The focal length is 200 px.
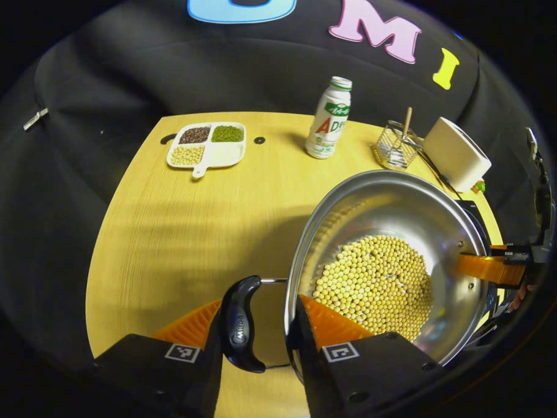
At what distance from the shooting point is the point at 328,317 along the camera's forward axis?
96mm

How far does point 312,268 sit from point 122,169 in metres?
0.688

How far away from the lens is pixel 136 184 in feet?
1.026

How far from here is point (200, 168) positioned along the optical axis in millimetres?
329

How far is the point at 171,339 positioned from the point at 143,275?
0.220m

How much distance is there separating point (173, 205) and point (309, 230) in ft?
0.852

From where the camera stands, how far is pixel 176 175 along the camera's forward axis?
0.336 m

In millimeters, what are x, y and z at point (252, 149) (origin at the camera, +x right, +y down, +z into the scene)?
(-54, -147, 405)

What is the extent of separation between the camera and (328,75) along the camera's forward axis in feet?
1.407

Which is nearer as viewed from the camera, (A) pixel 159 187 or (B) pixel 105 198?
(A) pixel 159 187

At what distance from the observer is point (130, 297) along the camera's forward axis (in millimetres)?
198

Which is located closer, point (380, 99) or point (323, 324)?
point (323, 324)

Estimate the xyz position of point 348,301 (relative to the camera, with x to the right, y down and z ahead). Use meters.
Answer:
(0.075, 0.107, 0.173)

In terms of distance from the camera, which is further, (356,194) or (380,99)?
(380,99)

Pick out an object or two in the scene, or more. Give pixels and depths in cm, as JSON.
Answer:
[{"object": "stainless steel pot", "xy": [358, 207], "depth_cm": 19.5}]

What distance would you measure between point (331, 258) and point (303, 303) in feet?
0.301

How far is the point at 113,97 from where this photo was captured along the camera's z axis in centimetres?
30.4

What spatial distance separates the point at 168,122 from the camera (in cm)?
44.4
